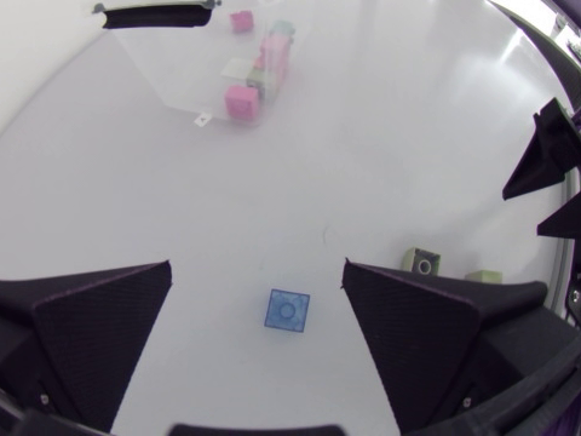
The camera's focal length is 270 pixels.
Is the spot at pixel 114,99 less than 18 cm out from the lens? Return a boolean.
False
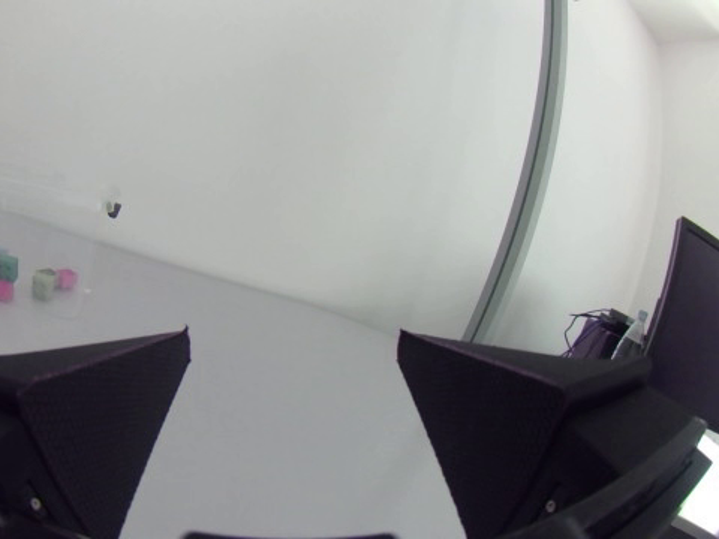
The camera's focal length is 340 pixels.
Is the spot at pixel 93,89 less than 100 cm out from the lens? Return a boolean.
True
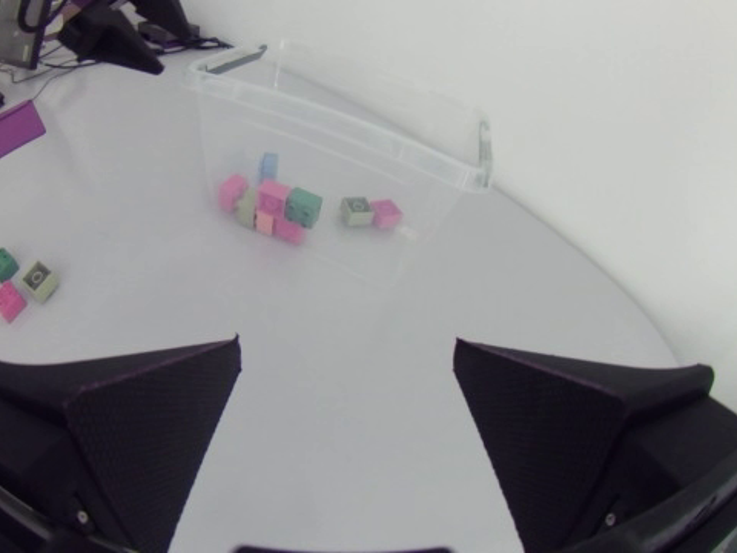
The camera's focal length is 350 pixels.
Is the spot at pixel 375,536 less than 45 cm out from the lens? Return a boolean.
True
